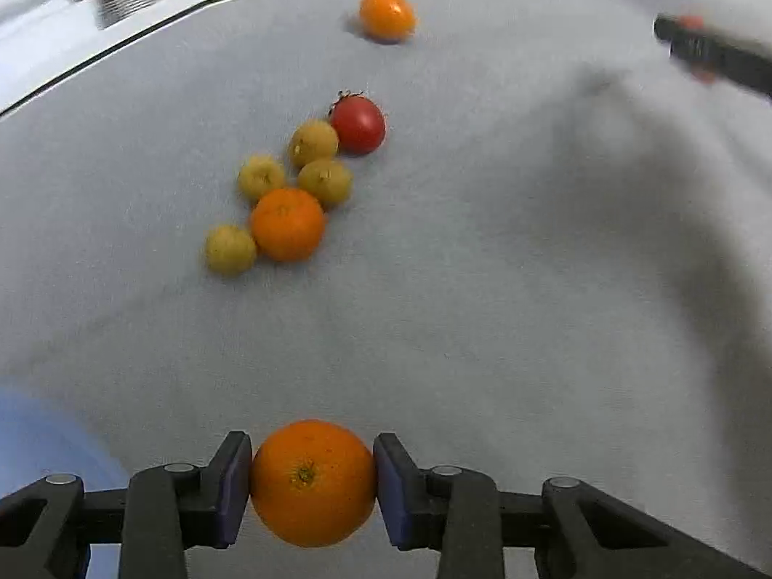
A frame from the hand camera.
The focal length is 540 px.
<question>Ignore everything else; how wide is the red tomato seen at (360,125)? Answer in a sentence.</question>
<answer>The physical width of the red tomato seen at (360,125) comes out to 1.1 inches.</answer>
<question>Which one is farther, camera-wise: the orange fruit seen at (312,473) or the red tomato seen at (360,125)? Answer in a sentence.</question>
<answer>For the orange fruit seen at (312,473) versus the red tomato seen at (360,125), the deeper object is the red tomato.</answer>
